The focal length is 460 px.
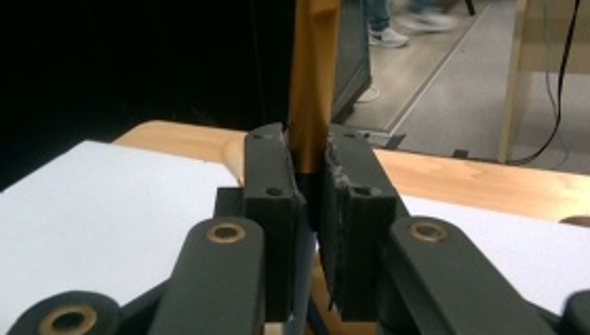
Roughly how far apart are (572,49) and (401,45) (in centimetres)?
150.2

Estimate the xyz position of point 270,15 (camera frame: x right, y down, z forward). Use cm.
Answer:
(-7.6, -46.5, 141.6)

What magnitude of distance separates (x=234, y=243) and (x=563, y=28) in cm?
149.4

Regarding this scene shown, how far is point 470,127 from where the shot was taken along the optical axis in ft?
5.951

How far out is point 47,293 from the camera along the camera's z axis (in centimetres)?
34.4

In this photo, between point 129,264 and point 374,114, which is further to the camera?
point 374,114

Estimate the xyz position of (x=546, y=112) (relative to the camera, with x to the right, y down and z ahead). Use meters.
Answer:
(0.989, -0.215, 1.846)

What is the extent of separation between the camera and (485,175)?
1.422ft

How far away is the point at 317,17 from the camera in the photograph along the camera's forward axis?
9.1 centimetres

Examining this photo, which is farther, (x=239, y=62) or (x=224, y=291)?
(x=239, y=62)

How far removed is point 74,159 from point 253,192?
520mm

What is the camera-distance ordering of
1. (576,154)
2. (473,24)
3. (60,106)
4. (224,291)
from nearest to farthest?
1. (224,291)
2. (60,106)
3. (576,154)
4. (473,24)

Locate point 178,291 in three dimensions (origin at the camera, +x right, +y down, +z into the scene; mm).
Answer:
(-16, 16, 60)

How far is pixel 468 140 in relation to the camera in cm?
173.6

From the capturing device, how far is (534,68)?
1387mm

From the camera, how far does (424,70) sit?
7.749ft

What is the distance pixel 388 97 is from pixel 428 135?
1.356ft

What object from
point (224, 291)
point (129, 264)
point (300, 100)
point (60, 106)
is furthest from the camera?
point (60, 106)

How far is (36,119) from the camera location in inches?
43.96

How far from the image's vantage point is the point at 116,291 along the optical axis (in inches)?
13.27

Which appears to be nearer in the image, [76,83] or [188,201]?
[188,201]

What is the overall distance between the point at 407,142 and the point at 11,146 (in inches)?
52.01
